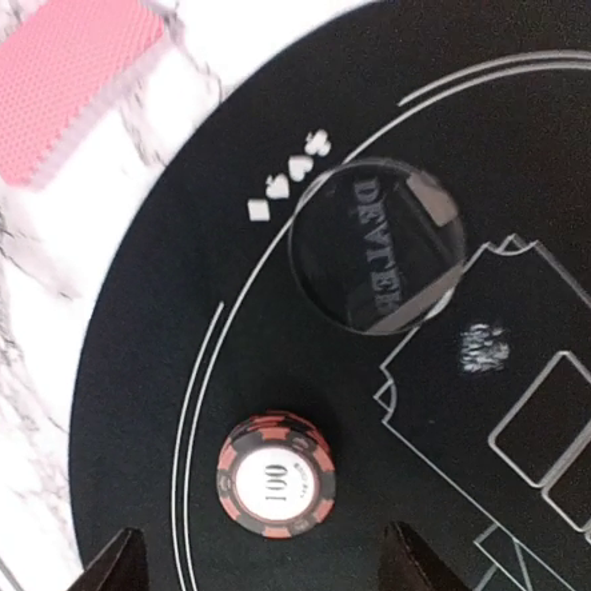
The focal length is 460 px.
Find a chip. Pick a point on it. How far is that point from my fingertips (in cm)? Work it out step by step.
Where the fingertips would meet: at (264, 550), depth ~ 9.4 cm
Chip: at (275, 463), depth ~ 14.4 cm
Ahead = object depth - fingertip depth = 14.4 - 9.4 = 5.0 cm
Right of the fingertips ~ 0.4 cm
Down from the fingertips ~ -0.4 cm
Straight-line distance = sqrt(ahead**2 + right**2 + down**2) = sqrt(5.0**2 + 0.4**2 + (-0.4)**2) = 5.0 cm
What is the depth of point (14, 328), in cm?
17.7
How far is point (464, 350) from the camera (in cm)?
15.2
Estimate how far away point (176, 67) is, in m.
0.166
